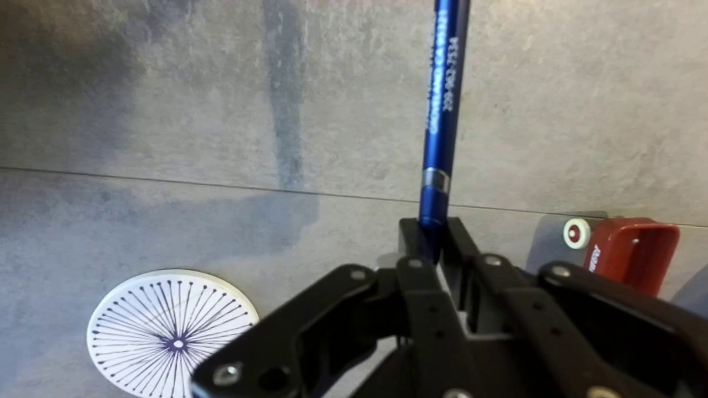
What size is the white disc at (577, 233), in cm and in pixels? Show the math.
Actual span ~ 2.1 cm
Edges: (577, 218), (577, 249)
Apparent span = 249 - 218 = 31 px
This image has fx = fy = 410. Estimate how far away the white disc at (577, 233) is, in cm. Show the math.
Distance from the camera = focal length * actual span / apparent span = 410 * 2.1 / 31 = 27.8 cm
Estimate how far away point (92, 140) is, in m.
0.21
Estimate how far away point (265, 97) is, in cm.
21.8
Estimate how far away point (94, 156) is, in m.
0.22
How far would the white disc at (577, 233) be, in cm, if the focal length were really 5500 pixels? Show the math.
Distance from the camera = focal length * actual span / apparent span = 5500 * 2.1 / 31 = 372.6 cm
